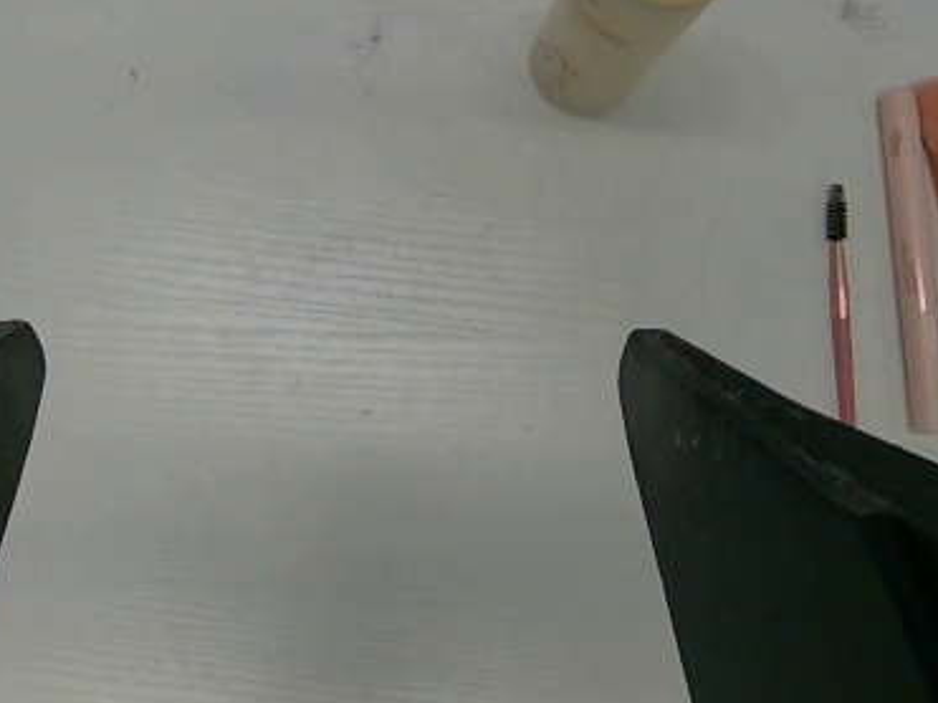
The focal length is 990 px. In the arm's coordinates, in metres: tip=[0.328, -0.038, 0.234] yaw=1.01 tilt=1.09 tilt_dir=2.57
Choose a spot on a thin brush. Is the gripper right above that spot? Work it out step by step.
Thin brush: pixel (835, 193)
Where the gripper would land: (334, 404)
Offset right in the picture ≈ 0.190 m
Offset up in the picture ≈ 0.079 m
Picture right, in the arm's axes = (cos(yaw), sin(yaw)) = (cos(1.01), sin(1.01)) = (0.532, 0.847)
Picture up, in the arm's axes = (-sin(yaw), cos(yaw)) = (-0.847, 0.532)
Move = offset right × picture right + offset up × picture up = 0.190 × (0.532, 0.847) + 0.079 × (-0.847, 0.532) = (0.034, 0.203) m
Goal = tip + move = (0.328, -0.038) + (0.034, 0.203) = (0.362, 0.165) m
Length of the move = √(0.034² + 0.203²) = 0.206 m
Lined up (within 0.02 m)? 0.206 ≥ 0.02, so no
